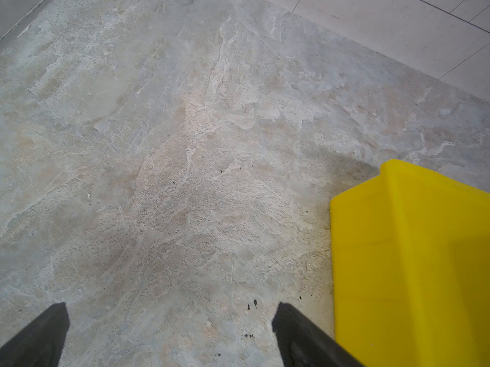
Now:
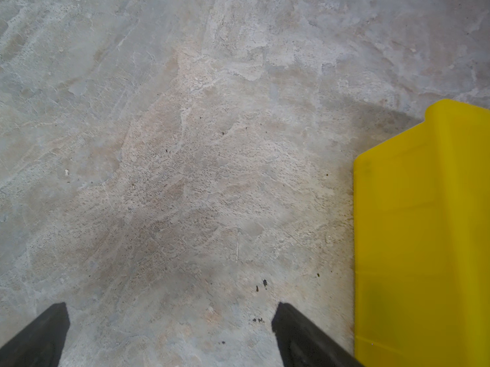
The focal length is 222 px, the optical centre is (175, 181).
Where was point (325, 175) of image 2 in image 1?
[306, 212]
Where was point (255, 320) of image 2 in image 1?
[247, 336]
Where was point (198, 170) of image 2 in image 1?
[200, 201]
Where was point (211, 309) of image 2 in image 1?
[208, 324]
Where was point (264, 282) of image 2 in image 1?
[254, 301]
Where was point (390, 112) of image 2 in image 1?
[357, 163]
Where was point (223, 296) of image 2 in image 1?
[219, 313]
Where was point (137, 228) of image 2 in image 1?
[147, 248]
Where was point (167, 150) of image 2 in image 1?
[174, 182]
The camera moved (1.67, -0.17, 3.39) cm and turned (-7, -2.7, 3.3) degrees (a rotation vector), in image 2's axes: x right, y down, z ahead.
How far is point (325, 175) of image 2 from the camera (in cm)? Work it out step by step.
Match in image 1: (306, 212)
Lens distortion: small
Without the rotation = (306, 212) rotated by (7, 2.7, -3.3) degrees = (320, 177)
Disparity in x = 320 - 325 = -5 px, too small to triangulate
Depth by eye ≈ 21.1 cm
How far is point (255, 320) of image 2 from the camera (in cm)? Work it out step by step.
Match in image 1: (247, 336)
Lens distortion: small, but non-square pixels can throw off triangulation
Depth by eye ≈ 16.7 cm
